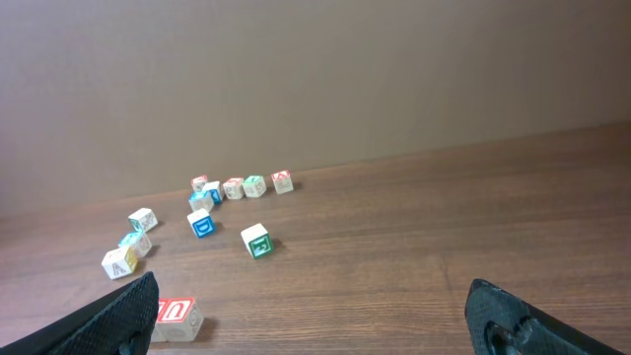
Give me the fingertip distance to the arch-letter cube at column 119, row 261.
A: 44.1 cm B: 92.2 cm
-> A
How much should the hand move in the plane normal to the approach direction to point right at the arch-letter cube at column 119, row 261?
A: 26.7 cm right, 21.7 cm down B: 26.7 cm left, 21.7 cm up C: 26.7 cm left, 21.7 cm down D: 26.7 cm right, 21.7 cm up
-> C
